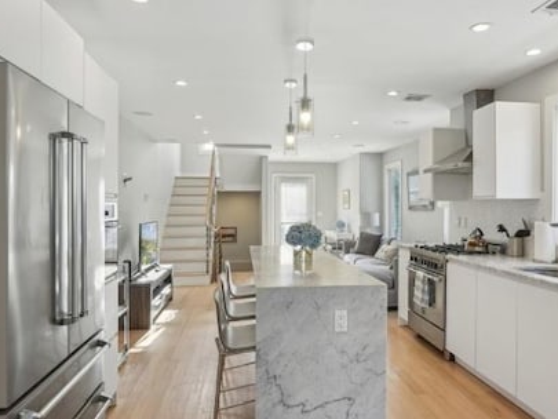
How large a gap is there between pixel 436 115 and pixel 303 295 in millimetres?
4178

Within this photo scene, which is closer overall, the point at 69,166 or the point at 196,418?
the point at 69,166

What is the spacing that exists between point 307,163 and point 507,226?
7.23m

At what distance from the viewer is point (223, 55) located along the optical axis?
3654mm

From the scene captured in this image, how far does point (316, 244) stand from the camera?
9.57 feet

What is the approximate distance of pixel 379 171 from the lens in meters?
9.34

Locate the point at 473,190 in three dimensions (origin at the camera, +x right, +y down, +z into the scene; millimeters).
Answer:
(1871, -177, 4118)

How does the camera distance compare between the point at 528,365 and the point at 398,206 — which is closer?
the point at 528,365

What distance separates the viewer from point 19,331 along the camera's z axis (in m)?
1.60

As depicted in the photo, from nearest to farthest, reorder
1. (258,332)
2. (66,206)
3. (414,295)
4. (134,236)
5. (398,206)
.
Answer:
1. (66,206)
2. (258,332)
3. (414,295)
4. (134,236)
5. (398,206)

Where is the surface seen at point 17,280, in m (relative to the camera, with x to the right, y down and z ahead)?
(-0.89, 0.25, 1.59)

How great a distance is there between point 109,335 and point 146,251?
116 inches

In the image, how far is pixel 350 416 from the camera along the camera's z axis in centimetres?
238

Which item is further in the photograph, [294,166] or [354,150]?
[294,166]

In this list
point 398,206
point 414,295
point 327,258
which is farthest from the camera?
point 398,206

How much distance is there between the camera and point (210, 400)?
3.23 m

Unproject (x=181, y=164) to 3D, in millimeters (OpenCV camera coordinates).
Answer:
(-2314, -1058, 10888)

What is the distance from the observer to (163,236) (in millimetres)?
8885

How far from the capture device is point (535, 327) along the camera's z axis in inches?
105

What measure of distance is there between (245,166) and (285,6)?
812 centimetres

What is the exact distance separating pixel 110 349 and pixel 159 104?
3219 millimetres

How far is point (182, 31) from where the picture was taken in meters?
3.18

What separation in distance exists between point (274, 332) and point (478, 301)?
1.86 meters
